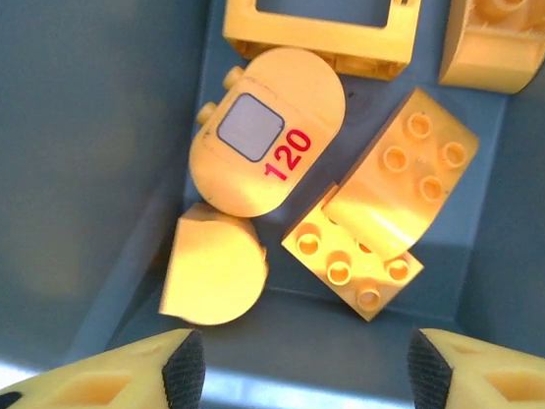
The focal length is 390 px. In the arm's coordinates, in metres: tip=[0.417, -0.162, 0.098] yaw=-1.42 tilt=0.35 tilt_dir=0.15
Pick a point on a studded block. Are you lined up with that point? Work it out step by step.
Studded block: at (387, 212)
Going straight down, the gripper lands at: (304, 264)
Error right in the image ≈ 0.029 m
Error up in the image ≈ 0.028 m
Image right, in the arm's axes = (cos(yaw), sin(yaw)) = (cos(-1.42), sin(-1.42)) = (0.150, -0.989)
Image up, in the arm's axes = (-sin(yaw), cos(yaw)) = (0.989, 0.150)
Move = error right × image right + error up × image up = 0.029 × (0.150, -0.989) + 0.028 × (0.989, 0.150) = (0.032, -0.024) m
Goal = tip + move = (0.417, -0.162) + (0.032, -0.024) = (0.449, -0.186) m
Distance to move = √(0.032² + (-0.024)²) = 0.040 m
Lined up (within 0.02 m)? 0.040 ≥ 0.02, so no
